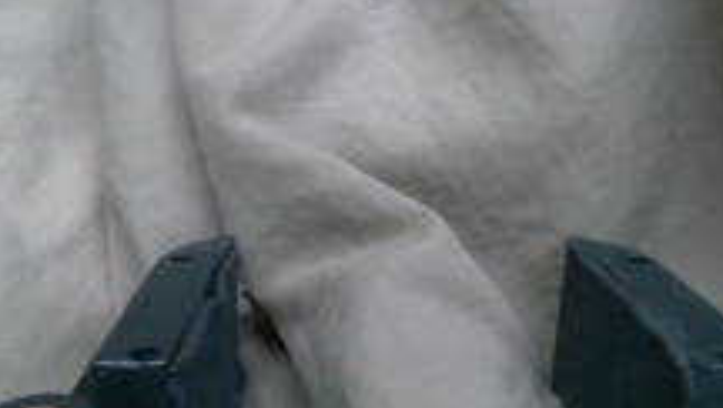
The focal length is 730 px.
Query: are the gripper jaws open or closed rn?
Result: open
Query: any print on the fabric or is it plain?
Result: plain, no print
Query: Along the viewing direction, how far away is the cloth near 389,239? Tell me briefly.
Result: Estimated at 3.9 inches.
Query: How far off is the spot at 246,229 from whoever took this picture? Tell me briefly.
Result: About 3.9 inches from the camera.
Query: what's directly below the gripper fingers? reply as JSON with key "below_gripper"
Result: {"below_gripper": "light-colored cloth"}
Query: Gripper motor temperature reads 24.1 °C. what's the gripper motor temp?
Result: The gripper motor is at 24.1 °C.
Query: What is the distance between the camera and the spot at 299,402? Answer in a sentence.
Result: The spot at 299,402 sits about 3.6 inches away.
